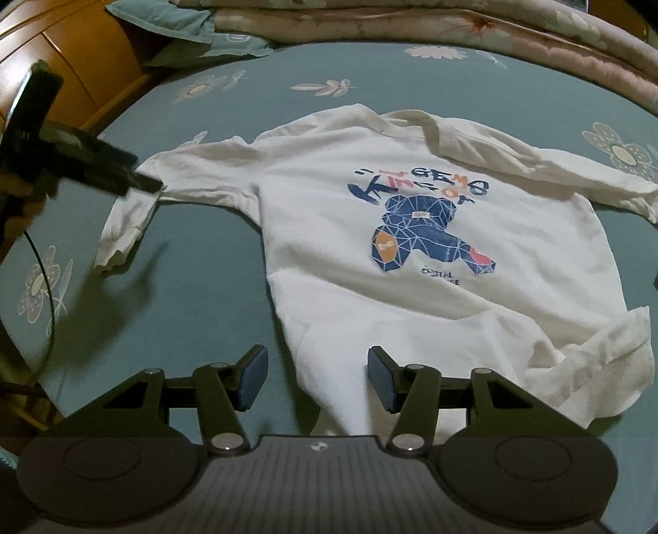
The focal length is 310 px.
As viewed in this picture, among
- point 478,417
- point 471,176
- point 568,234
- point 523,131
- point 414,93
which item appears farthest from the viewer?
point 414,93

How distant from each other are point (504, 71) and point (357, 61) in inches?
12.76

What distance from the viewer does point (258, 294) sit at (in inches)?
10.56

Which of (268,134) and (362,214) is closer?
(362,214)

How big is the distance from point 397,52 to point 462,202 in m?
0.53

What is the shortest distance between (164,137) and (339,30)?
1.824ft

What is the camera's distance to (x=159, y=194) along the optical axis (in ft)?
1.22

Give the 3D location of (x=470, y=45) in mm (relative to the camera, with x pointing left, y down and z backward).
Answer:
(-379, -604, -529)

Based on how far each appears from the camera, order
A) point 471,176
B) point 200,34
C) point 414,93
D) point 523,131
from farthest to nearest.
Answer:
point 200,34 → point 414,93 → point 523,131 → point 471,176

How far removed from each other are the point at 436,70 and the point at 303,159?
1.262 feet

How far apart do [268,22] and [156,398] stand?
0.98 metres

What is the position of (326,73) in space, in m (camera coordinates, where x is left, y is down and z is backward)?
(-0.011, -0.426, -0.515)

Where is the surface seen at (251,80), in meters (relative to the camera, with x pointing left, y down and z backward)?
(0.159, -0.464, -0.575)

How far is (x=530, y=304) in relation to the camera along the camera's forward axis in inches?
8.17

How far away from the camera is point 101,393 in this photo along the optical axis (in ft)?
0.80

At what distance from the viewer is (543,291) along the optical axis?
0.21 meters

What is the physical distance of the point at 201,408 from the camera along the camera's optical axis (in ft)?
0.23

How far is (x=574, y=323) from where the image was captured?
188 millimetres

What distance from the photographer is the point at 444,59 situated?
49.3 centimetres

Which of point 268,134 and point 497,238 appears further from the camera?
point 268,134

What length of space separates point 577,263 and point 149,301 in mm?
430

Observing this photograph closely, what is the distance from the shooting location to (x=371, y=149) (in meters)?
0.34

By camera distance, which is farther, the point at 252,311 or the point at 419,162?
the point at 419,162
